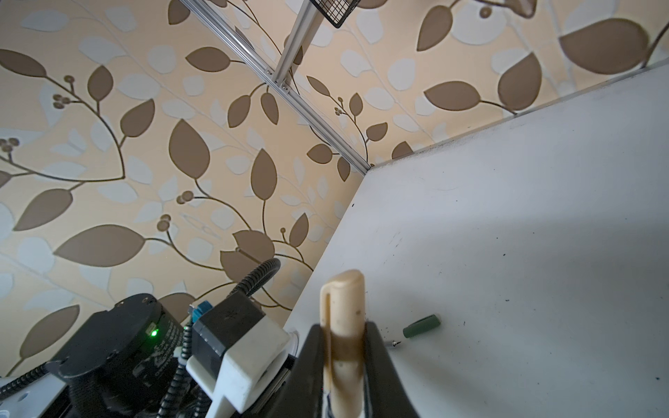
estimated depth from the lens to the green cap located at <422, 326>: 0.33 metres
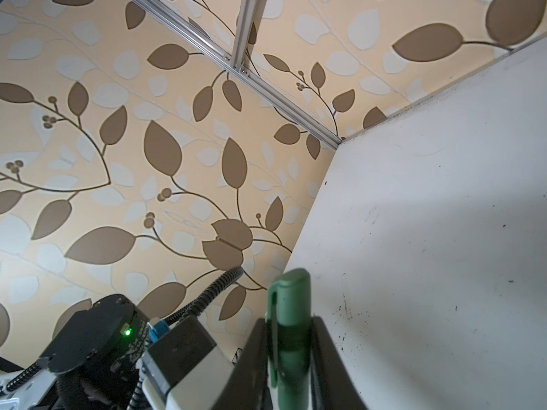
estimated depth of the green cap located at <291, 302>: 0.08 metres
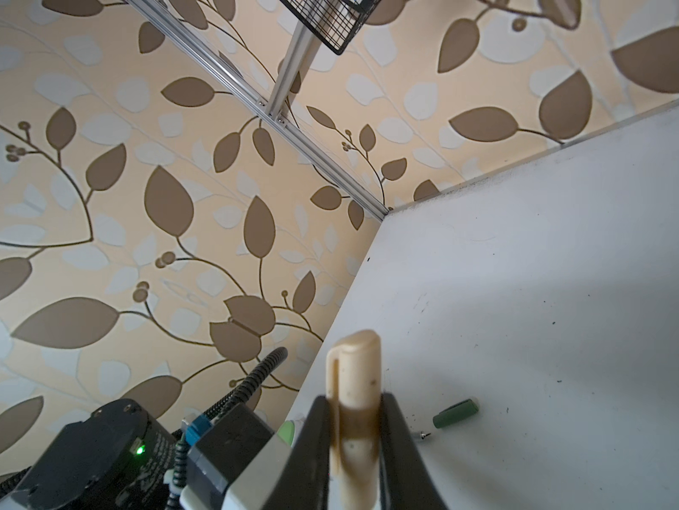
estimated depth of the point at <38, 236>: 0.59 metres
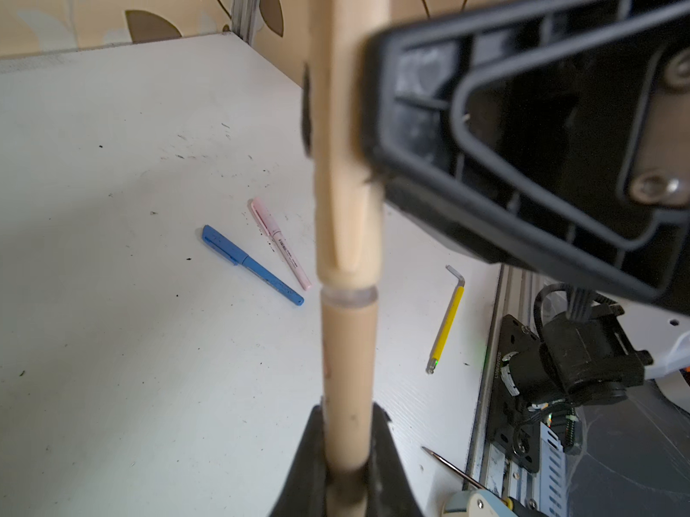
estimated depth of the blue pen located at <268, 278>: 0.33 metres
